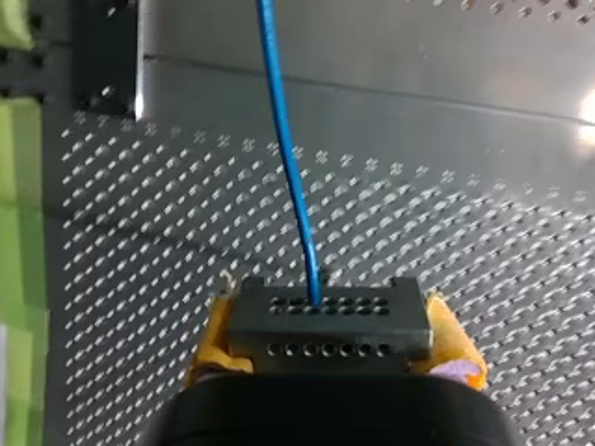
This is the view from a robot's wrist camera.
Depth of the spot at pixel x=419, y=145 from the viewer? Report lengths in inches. 16.9 inches
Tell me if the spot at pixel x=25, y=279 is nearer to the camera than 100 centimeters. Yes
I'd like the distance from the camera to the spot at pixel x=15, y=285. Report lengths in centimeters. 52.4 centimeters
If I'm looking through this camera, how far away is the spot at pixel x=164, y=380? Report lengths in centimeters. 53.0 centimeters
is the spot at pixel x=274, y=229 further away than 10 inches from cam Yes
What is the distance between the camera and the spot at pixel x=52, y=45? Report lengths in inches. 17.8 inches
